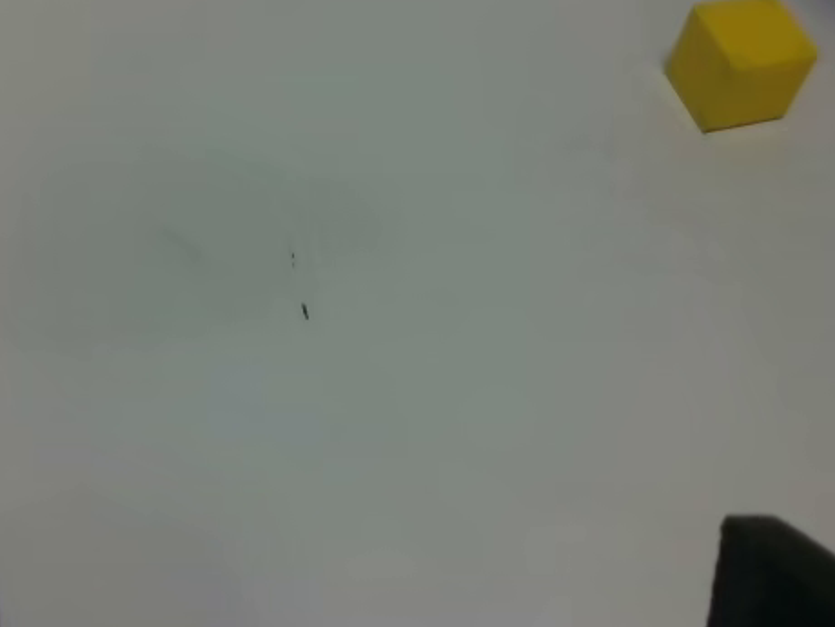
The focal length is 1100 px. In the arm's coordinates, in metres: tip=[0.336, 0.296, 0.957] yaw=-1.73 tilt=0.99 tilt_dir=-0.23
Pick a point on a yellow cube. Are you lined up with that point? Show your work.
Yellow cube: pixel (741, 60)
Spot straight below the gripper: below the picture
Gap right in the picture ≈ 0.183 m
Gap up in the picture ≈ 0.275 m
Picture right, in the arm's axes = (cos(yaw), sin(yaw)) = (cos(-1.73), sin(-1.73)) = (-0.159, -0.987)
Picture up, in the arm's axes = (-sin(yaw), cos(yaw)) = (0.987, -0.159)
Move = gap right * picture right + gap up * picture up = 0.183 * (-0.159, -0.987) + 0.275 * (0.987, -0.159) = (0.242, -0.224) m
Goal = tip + move = (0.336, 0.296) + (0.242, -0.224) = (0.578, 0.072) m
Distance to move = sqrt(0.242^2 + (-0.224)^2) = 0.330 m
Lined up (within 0.02 m)? 0.330 >= 0.02, so no
